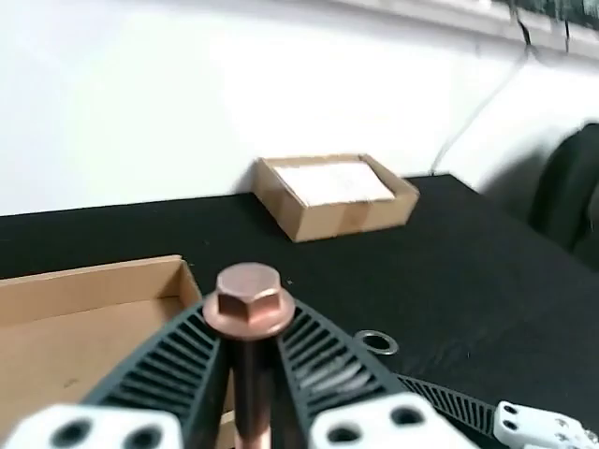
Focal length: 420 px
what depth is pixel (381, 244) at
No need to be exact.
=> Roughly 55 cm from the viewpoint.
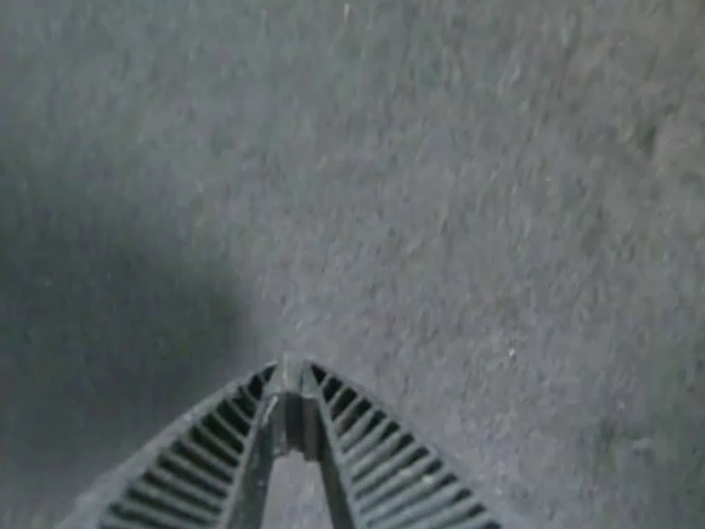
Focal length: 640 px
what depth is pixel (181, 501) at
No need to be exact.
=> Roughly 9 cm from the viewpoint.
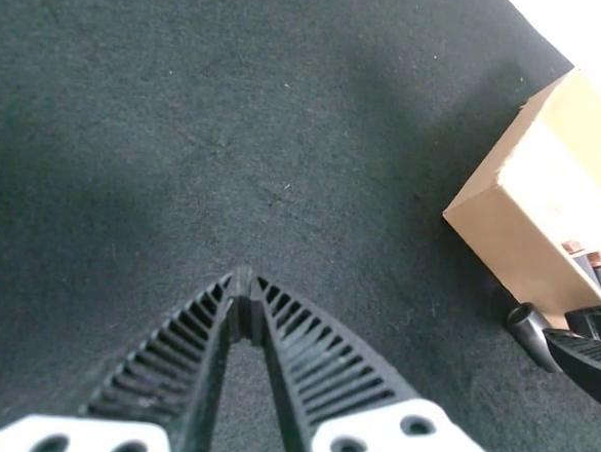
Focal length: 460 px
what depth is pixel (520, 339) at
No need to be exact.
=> Roughly 30 cm from the viewpoint.
